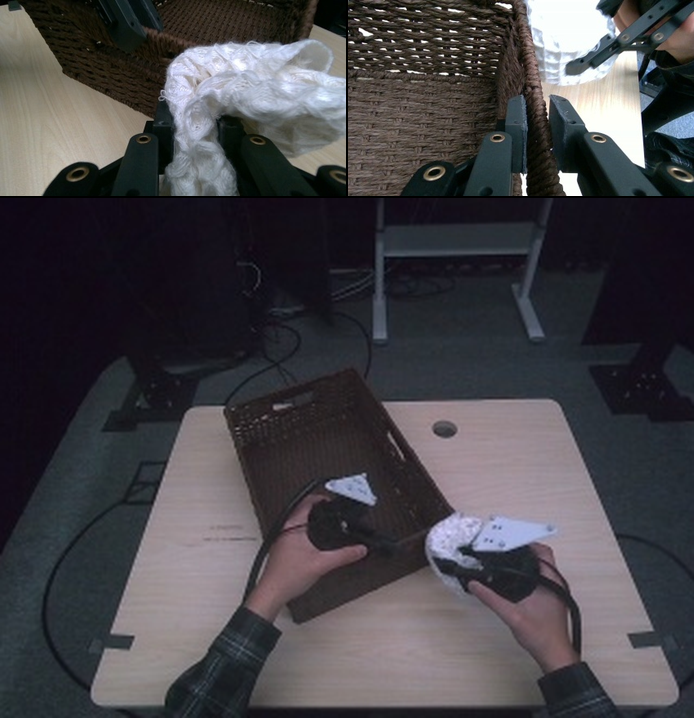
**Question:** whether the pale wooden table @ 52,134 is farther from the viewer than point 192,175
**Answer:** Yes.

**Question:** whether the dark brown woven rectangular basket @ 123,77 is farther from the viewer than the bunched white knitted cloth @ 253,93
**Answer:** Yes.

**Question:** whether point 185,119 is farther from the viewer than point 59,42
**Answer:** No.

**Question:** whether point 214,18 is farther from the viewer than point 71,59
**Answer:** Yes.

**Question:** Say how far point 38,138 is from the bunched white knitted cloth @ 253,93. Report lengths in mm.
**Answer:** 226 mm.

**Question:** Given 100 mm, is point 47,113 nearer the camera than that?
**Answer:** No.

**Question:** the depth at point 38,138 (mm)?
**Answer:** 196 mm.

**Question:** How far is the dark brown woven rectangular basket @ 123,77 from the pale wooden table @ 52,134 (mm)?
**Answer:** 105 mm.

